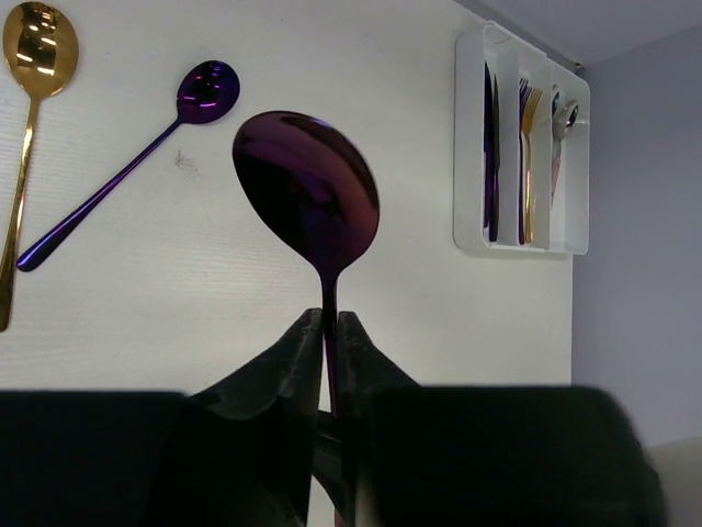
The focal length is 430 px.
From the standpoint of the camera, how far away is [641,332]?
2.140 feet

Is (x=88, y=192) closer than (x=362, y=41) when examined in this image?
Yes

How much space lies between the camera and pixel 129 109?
0.31 meters

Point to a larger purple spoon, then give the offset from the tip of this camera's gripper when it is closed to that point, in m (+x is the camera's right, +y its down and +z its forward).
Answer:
(305, 187), offset (-0.006, -0.041, -0.026)

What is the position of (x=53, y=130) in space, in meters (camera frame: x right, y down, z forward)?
(-0.197, -0.094, 0.284)

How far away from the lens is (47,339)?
0.28 m

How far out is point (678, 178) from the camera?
0.62 m

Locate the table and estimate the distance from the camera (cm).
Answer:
(461, 318), 52.8 cm

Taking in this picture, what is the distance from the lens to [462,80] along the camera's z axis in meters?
0.51

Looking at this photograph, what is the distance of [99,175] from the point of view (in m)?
0.30

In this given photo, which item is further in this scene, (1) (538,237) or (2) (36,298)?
(1) (538,237)

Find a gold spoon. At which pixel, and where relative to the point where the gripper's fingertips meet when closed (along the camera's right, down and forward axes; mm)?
(42,57), offset (-186, -151, 117)

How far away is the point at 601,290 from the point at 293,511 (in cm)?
75.6

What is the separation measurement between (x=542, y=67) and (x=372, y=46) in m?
0.29

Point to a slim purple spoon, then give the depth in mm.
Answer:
(206, 93), 327 mm

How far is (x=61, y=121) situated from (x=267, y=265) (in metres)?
0.18

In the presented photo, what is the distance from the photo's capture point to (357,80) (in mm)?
433

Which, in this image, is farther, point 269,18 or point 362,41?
point 362,41

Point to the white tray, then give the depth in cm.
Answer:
[470,132], 50.3 cm

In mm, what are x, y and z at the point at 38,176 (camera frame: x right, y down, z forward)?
(-204, -62, 280)

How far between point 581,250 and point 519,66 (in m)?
0.29

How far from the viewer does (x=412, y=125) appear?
47.9 cm
